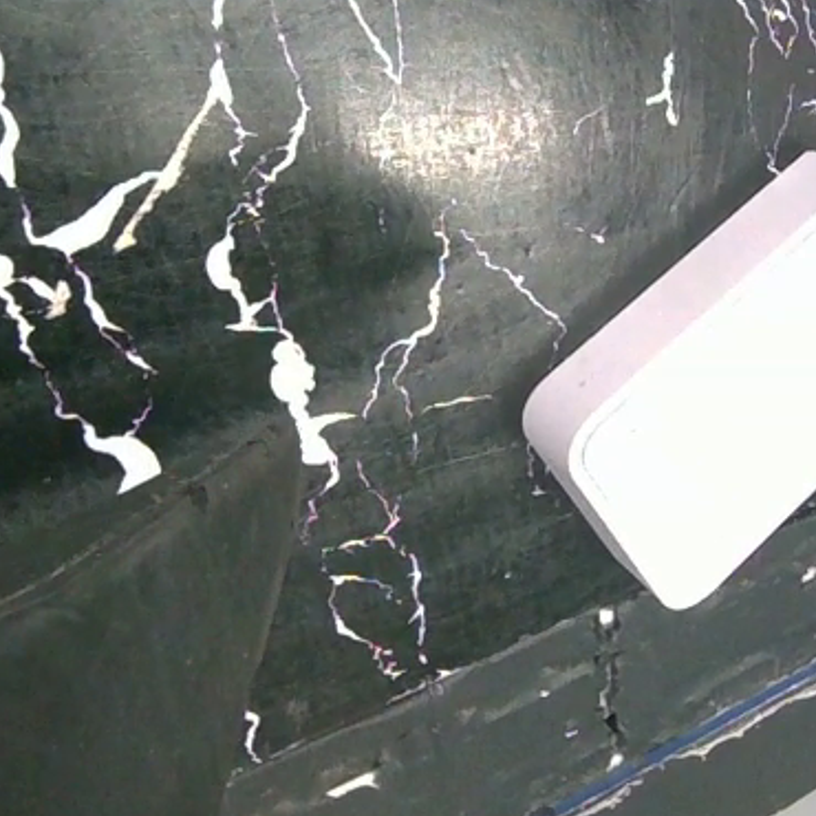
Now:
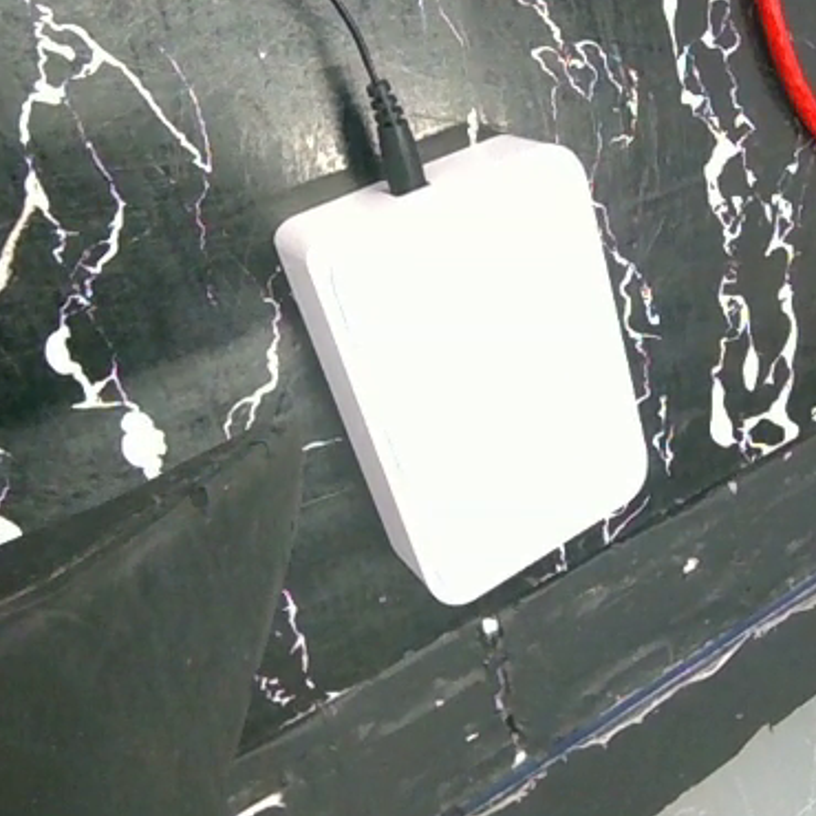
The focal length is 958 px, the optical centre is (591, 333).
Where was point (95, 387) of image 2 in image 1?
[252, 308]
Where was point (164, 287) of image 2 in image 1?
[335, 206]
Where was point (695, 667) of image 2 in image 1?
[801, 684]
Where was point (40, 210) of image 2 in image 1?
[222, 104]
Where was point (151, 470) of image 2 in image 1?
[294, 407]
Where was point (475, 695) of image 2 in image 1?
[580, 689]
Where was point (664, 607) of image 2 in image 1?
[778, 616]
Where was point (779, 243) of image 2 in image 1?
out of view
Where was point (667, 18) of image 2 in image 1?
out of view
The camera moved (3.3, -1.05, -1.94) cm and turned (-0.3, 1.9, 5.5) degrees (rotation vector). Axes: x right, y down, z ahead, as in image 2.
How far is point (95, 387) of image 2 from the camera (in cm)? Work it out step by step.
In image 1: (252, 308)
Lens distortion: small
Corrected for the turn = (252, 308) rotated by (0.3, -1.9, -5.5) degrees = (215, 337)
Shift in x = 215 - 95 = 120 px
Pixels from centre = 215 - 591 = -376 px
Depth = (focal length * move right - pixels from centre * move ahead) / shift = (958 * 3.3 - (-376) * (-1.94)) / 120 = (3161.4 - 729.44) / 120 = 2431.96 / 120 = 20.3 cm
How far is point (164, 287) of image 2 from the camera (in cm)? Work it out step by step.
In image 1: (335, 206)
Lens distortion: small
Corrected for the turn = (335, 206) rotated by (0.3, -1.9, -5.5) degrees = (289, 227)
Shift in x = 289 - 164 = 125 px
Pixels from centre = 289 - 591 = -302 px
Depth = (focal length * move right - pixels from centre * move ahead) / shift = (958 * 3.3 - (-302) * (-1.94)) / 125 = (3161.4 - 585.88) / 125 = 2575.52 / 125 = 20.6 cm
